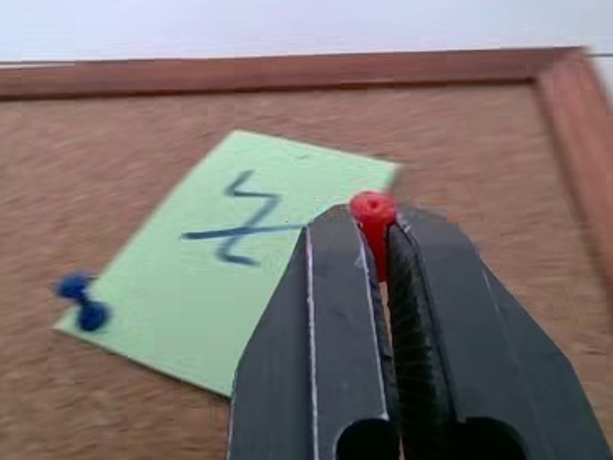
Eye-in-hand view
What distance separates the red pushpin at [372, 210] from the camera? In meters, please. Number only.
0.095
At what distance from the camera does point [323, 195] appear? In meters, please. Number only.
0.166
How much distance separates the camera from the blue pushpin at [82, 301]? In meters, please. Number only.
0.137
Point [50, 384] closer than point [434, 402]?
no
